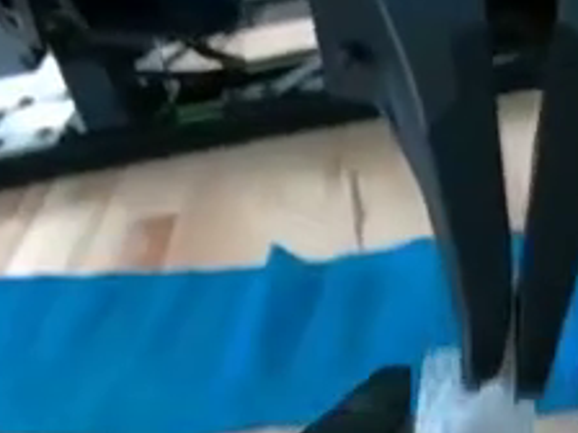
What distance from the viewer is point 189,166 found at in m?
0.496

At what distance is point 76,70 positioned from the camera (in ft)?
1.619

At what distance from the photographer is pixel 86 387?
356mm

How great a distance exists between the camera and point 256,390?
12.72 inches

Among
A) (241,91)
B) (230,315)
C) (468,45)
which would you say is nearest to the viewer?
(468,45)

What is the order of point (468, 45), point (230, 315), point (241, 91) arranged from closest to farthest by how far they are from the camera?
point (468, 45) → point (230, 315) → point (241, 91)

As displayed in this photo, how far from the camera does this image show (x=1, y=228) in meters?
0.492

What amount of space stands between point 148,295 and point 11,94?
0.910ft

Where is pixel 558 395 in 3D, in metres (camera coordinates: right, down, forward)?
(0.093, 0.062, 0.277)

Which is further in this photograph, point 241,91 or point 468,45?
point 241,91

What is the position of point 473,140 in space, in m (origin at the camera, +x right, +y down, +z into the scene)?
(0.025, -0.010, 0.113)

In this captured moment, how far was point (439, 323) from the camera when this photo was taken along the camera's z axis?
32.5cm

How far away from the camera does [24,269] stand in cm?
45.0

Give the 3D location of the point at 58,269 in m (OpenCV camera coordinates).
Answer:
(-0.114, 0.027, 0.441)

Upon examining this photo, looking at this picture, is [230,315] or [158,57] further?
[158,57]

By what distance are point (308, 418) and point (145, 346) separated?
0.307ft

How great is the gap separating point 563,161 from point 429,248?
25.3 centimetres

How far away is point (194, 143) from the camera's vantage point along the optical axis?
503 millimetres

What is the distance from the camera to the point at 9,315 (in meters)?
0.416

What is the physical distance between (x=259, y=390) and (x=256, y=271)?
0.251 ft

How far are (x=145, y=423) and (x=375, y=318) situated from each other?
97 mm

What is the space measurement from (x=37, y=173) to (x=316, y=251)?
210 mm
